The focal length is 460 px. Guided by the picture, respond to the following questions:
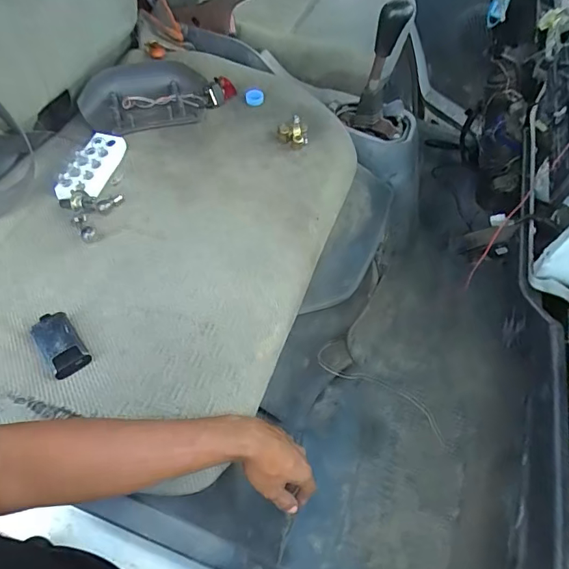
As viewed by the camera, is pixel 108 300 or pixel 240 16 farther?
pixel 240 16

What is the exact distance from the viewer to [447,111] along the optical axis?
1.784 metres

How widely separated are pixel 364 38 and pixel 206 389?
1.094 meters

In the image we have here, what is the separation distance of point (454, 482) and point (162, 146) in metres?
0.826

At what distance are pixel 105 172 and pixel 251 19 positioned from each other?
0.560m

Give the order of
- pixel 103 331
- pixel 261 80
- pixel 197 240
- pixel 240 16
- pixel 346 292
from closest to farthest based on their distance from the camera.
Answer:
pixel 103 331 < pixel 197 240 < pixel 346 292 < pixel 261 80 < pixel 240 16

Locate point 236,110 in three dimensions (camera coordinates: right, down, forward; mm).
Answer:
(-94, -336, 897)

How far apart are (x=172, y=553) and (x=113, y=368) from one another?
0.969 feet

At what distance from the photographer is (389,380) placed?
99.1 cm

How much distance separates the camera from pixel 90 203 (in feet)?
2.353

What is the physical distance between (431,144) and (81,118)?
3.600 feet

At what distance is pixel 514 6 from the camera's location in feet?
3.906

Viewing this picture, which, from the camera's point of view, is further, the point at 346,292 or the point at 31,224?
the point at 346,292

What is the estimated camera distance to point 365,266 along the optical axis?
0.860 metres

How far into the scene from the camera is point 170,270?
647 mm

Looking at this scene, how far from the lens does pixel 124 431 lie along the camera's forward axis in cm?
46.2

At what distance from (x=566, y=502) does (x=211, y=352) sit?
0.456 meters

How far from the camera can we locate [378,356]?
1013mm

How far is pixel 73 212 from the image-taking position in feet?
2.345

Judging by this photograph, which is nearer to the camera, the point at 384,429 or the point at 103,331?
the point at 103,331

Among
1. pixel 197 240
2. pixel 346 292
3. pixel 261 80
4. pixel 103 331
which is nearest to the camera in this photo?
pixel 103 331

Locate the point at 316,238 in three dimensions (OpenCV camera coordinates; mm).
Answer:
(49, -72, 731)

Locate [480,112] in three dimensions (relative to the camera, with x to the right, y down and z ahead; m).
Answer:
(0.558, -0.489, 1.366)
